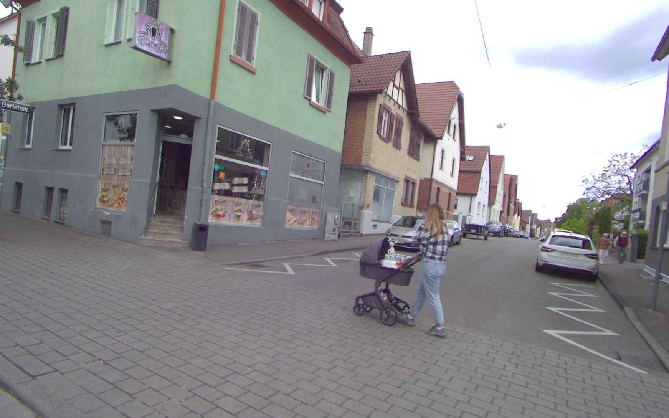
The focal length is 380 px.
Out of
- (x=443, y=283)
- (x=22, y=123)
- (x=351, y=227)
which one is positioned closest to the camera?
(x=443, y=283)

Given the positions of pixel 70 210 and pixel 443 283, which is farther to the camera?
pixel 70 210

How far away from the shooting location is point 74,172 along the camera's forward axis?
38.6 ft

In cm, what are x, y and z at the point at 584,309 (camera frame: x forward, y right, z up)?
(817, 535, -208)

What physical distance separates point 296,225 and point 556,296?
8679 mm

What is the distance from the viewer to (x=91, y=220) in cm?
1088

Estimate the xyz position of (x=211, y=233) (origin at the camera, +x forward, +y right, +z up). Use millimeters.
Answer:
(10683, -3490, -686)

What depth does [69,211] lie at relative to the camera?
37.9 ft

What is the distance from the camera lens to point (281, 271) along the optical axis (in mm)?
8845

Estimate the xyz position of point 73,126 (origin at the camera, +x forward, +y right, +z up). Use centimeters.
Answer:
(1216, -846, 256)

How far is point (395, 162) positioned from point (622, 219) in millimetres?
44881

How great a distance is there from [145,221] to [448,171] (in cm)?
2806

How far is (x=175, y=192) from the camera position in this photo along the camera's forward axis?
13.8 metres

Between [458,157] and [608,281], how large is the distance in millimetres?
24530

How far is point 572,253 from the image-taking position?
12493 mm

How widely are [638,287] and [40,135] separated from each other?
67.1ft

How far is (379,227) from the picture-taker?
21.0 meters

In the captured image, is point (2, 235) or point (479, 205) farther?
point (479, 205)

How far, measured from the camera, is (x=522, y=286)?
1022 centimetres

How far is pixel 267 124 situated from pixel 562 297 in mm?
9656

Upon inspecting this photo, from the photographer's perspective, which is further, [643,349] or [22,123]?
[22,123]

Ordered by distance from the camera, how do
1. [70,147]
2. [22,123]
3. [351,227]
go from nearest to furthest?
1. [70,147]
2. [22,123]
3. [351,227]

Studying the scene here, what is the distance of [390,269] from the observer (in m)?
5.41
